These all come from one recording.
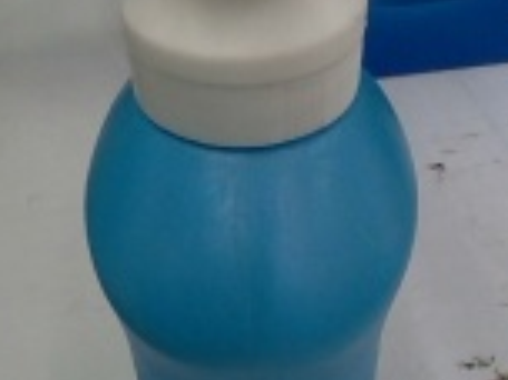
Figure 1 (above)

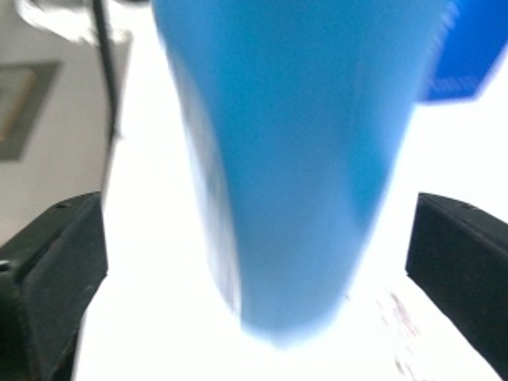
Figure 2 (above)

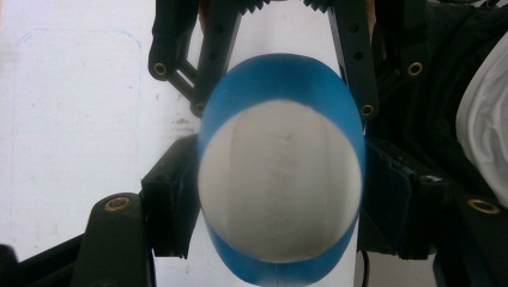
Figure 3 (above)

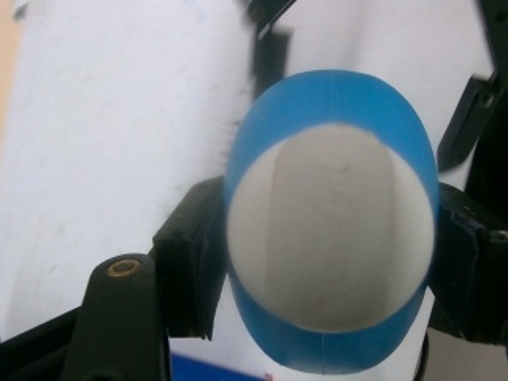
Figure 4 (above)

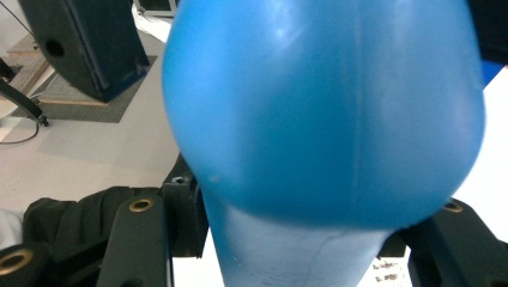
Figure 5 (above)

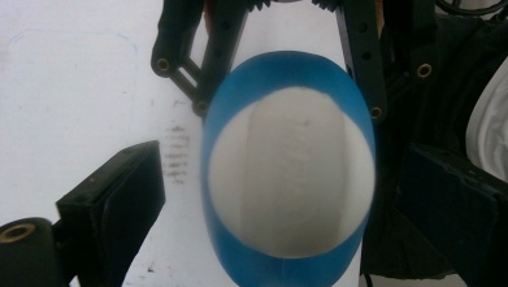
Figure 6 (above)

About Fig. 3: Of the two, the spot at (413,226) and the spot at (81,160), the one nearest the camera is the spot at (413,226).
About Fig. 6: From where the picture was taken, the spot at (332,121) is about 4.9 centimeters away.
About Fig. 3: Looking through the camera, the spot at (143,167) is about 35.2 centimeters away.
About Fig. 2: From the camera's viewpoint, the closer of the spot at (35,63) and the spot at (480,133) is the spot at (480,133).
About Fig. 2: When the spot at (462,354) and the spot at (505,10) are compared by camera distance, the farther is the spot at (505,10).
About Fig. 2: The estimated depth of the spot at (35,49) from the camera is 165.0 centimeters.
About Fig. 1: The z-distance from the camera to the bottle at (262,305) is 9.6 centimeters.
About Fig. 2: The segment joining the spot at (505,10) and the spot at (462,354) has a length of 27.8 centimeters.
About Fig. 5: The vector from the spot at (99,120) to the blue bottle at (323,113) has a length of 154.6 centimeters.
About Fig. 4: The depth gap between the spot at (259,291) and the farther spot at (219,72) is 29.6 centimeters.
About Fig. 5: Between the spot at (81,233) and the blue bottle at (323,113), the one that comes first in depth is the blue bottle at (323,113).
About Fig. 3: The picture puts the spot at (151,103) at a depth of 35.0 centimeters.
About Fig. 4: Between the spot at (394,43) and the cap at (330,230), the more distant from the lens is the spot at (394,43).
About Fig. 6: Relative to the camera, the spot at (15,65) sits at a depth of 37.0 centimeters.
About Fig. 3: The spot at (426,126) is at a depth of 42.0 centimeters.
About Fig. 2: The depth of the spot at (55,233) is 7.1 centimeters.
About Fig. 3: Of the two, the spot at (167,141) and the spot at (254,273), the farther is the spot at (167,141).
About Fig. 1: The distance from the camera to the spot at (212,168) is 9.5 centimeters.
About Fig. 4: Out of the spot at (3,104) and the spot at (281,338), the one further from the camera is the spot at (3,104).
